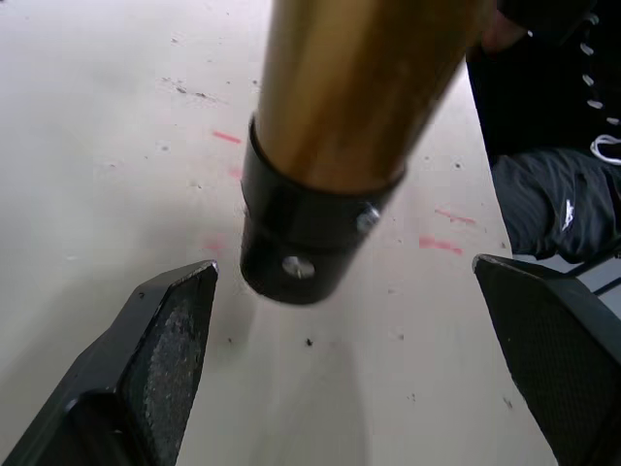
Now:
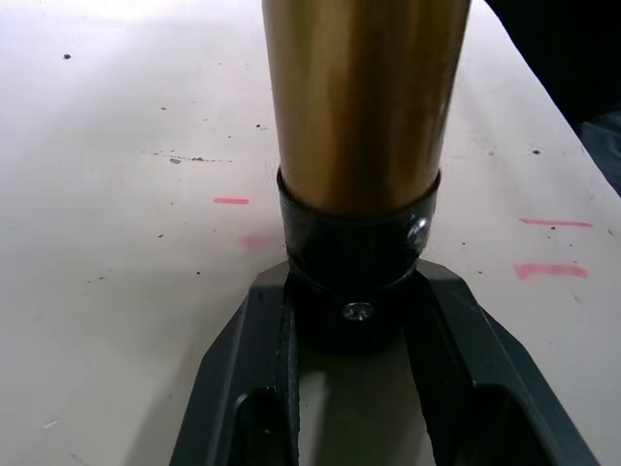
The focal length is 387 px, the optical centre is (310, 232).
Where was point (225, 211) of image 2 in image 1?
[219, 143]
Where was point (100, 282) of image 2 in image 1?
[112, 171]
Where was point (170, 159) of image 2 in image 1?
[177, 88]
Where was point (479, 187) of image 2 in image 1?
[411, 179]
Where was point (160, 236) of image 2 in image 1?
[164, 148]
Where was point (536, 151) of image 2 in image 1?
[457, 165]
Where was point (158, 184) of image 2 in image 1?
[165, 106]
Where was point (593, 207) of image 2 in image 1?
[482, 213]
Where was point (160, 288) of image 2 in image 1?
[162, 188]
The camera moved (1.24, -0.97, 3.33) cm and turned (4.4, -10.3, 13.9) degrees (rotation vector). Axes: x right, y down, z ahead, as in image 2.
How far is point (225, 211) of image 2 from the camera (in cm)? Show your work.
In image 1: (219, 143)
Lens distortion: small
Corrected for the turn = (219, 143) rotated by (-4.4, 10.3, -13.9) degrees = (276, 191)
Shift in x = 276 - 225 = 51 px
Pixels from centre = 276 - 310 = -34 px
Depth = (focal length × move right - pixels from centre × move ahead) / shift = (387 × 1.24 - (-34) × 3.33) / 51 = (479.88 - (-113.22)) / 51 = 593.1 / 51 = 11.6 cm
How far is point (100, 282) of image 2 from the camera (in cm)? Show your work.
In image 1: (112, 171)
Lens distortion: small
Corrected for the turn = (112, 171) rotated by (-4.4, 10.3, -13.9) degrees = (189, 242)
Shift in x = 189 - 100 = 89 px
Pixels from centre = 189 - 310 = -121 px
Depth = (focal length × move right - pixels from centre × move ahead) / shift = (387 × 1.24 - (-121) × 3.33) / 89 = (479.88 - (-402.93)) / 89 = 882.81 / 89 = 9.9 cm
